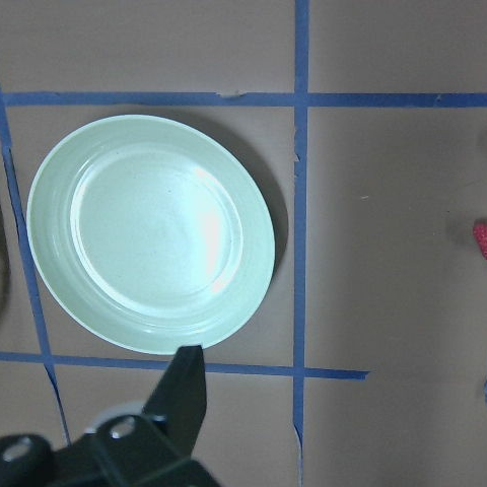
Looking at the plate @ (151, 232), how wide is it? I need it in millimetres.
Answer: The physical width of the plate @ (151, 232) comes out to 194 mm.
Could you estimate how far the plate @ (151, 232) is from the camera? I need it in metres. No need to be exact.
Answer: The estimated depth of the plate @ (151, 232) from the camera is 0.39 m.
